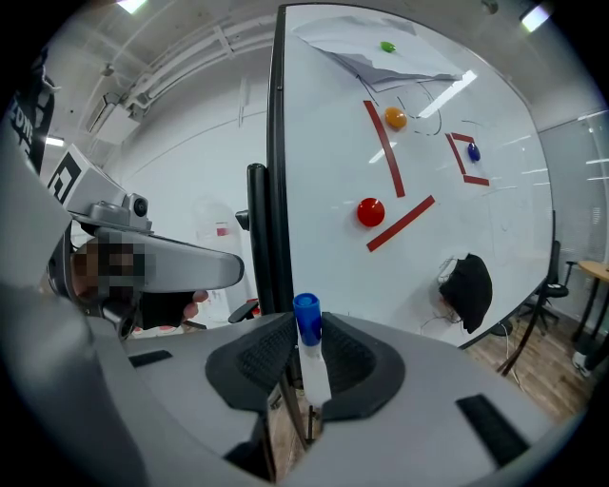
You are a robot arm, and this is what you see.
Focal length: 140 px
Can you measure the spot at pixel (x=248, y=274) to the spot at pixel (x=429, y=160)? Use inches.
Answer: 49.6 inches
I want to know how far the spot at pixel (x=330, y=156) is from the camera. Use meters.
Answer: 0.139 meters
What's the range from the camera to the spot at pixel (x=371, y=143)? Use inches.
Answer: 5.3 inches
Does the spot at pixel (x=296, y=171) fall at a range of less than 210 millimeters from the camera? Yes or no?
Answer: yes
